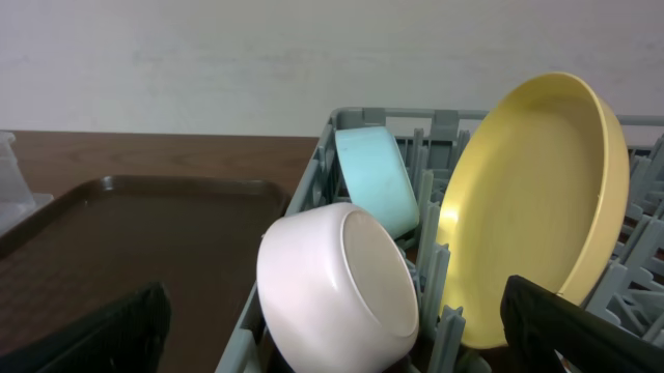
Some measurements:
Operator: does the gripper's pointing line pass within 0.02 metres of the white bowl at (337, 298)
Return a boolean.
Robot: false
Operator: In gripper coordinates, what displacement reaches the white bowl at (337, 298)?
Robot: right: 0.004 metres, down: 0.049 metres and forward: 0.056 metres
